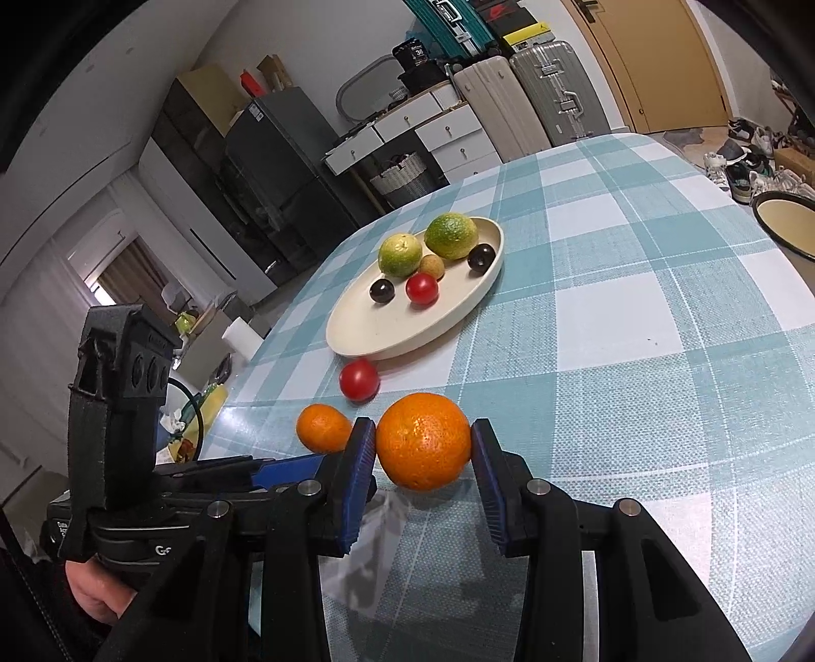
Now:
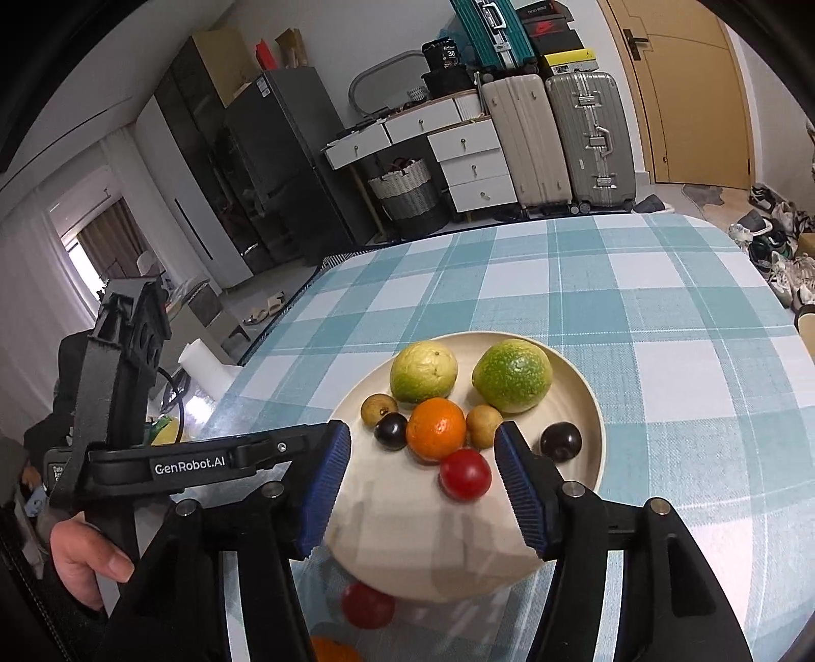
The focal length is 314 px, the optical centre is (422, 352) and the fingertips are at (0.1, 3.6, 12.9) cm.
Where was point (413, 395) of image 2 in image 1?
[392, 262]
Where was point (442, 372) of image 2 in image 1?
[408, 245]
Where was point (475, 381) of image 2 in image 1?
[425, 241]
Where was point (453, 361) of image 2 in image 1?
[416, 240]
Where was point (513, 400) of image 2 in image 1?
[445, 243]
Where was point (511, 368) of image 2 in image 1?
[442, 225]
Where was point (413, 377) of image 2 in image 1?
[390, 250]
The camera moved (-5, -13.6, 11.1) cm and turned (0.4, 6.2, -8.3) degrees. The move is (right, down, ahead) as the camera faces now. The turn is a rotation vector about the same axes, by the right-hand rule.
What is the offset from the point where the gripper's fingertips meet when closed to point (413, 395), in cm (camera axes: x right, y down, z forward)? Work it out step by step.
Match in image 1: (392, 262)
Lens distortion: small
Without the rotation = (392, 262) rotated by (-0.4, -6.2, 8.3) degrees = (371, 257)
Shift in y = 257 − 395 = -138 px
Pixels from centre = 257 − 352 = -95 px
Depth = (focal length × move down − pixels from centre × move ahead) ÷ shift = (314 × (-13.6) − (-95) × 11.1) ÷ (-138) = (-4270.4 − (-1054.5)) ÷ (-138) = -3215.9 ÷ (-138) = 23.3 cm
Right of the camera = (x − centre x) × depth ÷ focal length = (413 − 422) × 23.3 ÷ 314 = -0.7 cm
Down from the camera = (y − centre y) × depth ÷ focal length = (395 − 352) × 23.3 ÷ 314 = 3.2 cm
From the fingertips = (right, down, depth) − fingertips = (-0.7, 3.2, 23.3) − (0.1, 3.6, 12.9) = (-0.8, -0.4, 10.4) cm
Between the fingers? no
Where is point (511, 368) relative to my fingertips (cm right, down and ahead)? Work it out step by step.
Match in image 1: (442, 225)
Lens distortion: too large to triangulate
Depth by eye ≈ 19.1 cm
Right of the camera ≈ 5.6 cm
Down from the camera ≈ 1.0 cm
From the fingertips = (right, down, depth) − fingertips = (5.6, 1.0, 19.1) − (0.1, 3.6, 12.9) = (5.5, -2.6, 6.2) cm
Between the fingers? no
